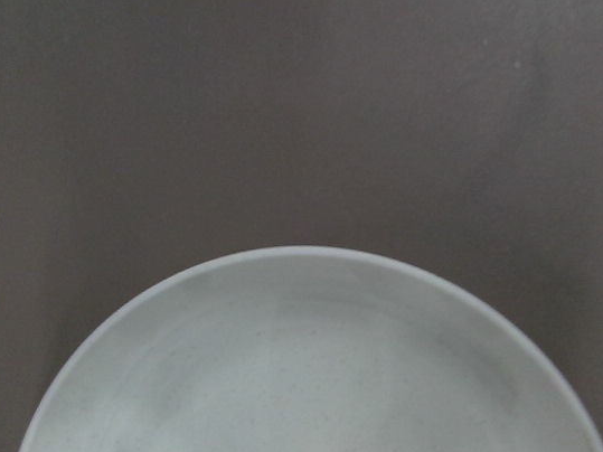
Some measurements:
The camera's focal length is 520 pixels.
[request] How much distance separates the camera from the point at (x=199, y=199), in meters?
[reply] 0.198m
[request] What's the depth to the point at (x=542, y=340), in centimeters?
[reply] 17.9cm
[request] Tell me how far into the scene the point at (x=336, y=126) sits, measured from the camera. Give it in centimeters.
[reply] 19.4cm
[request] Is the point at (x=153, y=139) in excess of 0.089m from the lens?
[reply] Yes
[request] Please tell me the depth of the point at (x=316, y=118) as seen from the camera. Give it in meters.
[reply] 0.196m
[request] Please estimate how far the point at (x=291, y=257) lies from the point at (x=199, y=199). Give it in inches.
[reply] 2.0in
